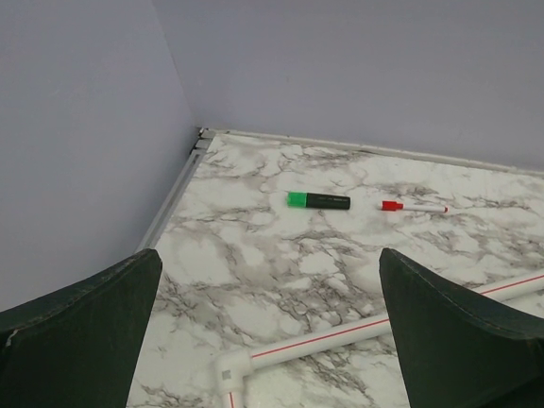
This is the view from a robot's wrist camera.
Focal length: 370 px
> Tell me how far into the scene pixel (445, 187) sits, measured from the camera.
62.1 cm
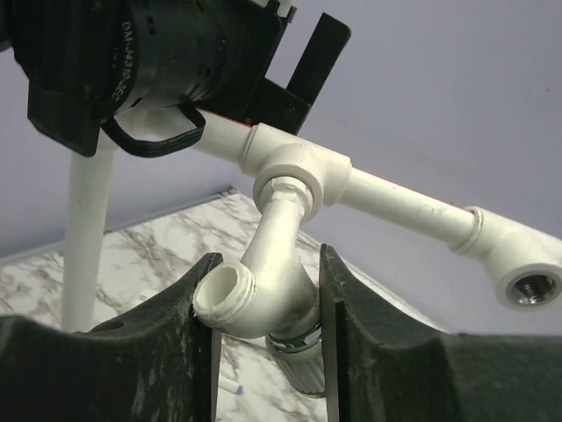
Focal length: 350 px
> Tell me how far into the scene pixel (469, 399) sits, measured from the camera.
3.0 cm
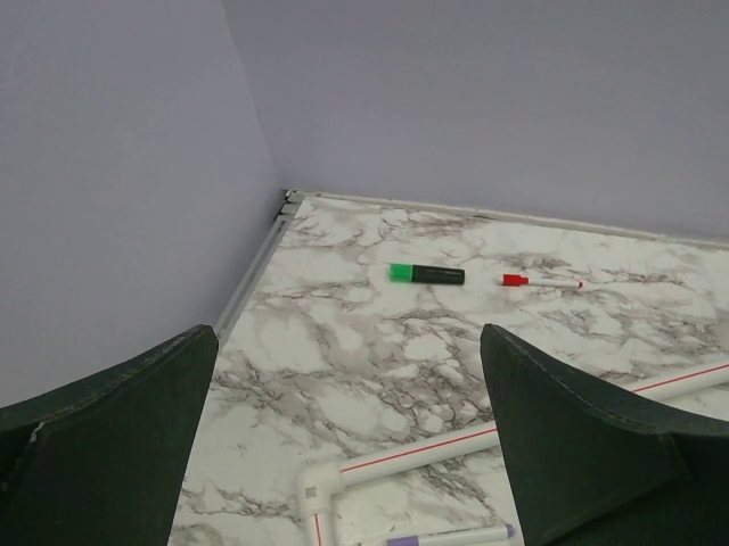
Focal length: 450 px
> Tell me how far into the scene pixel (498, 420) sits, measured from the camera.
12.9 cm
